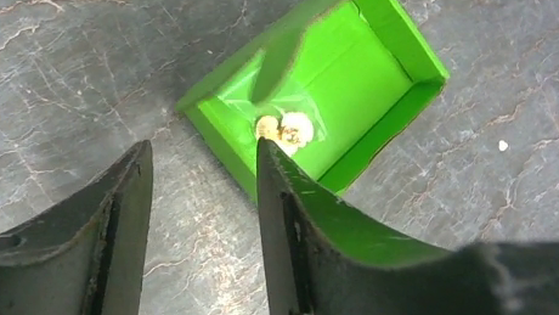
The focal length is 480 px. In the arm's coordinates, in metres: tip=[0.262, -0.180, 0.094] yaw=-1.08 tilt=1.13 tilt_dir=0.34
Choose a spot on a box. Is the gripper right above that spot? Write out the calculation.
Box: pixel (366, 67)
Going straight down, the gripper lands at: (153, 172)
Gap right in the picture ≈ 0.122 m
Gap up in the picture ≈ 0.061 m
Picture right, in the arm's axes = (cos(yaw), sin(yaw)) = (cos(-1.08), sin(-1.08)) = (0.471, -0.882)
Picture up, in the arm's axes = (-sin(yaw), cos(yaw)) = (0.882, 0.471)
Move = gap right · picture right + gap up · picture up = 0.122 · (0.471, -0.882) + 0.061 · (0.882, 0.471) = (0.111, -0.079) m
Target = tip + move = (0.262, -0.180) + (0.111, -0.079) = (0.373, -0.259) m
Length of the move = √(0.111² + (-0.079)²) = 0.136 m
Lined up (within 0.02 m)? 0.136 ≥ 0.02, so no
